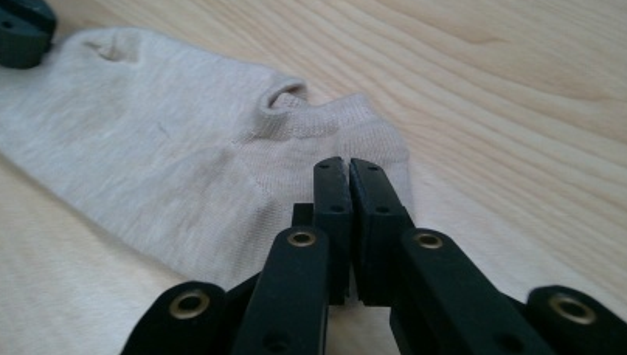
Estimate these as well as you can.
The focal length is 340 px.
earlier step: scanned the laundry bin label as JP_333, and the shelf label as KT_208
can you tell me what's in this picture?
a light grey-beige sock lies on a pale wood-grain surface, with black gripper fingers in front of it and part of another black object at the top left.

Need depth of the sock at pixel (x=182, y=158) from the camera. [centimetres]
10.2 centimeters

How far is the spot at (x=280, y=180) from me, looking through this camera (centimetres)?
9.9 centimeters

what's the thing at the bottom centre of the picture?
it's a black robot gripper with its two fingers close together.

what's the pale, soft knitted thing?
it's a sock.

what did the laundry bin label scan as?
JP_333

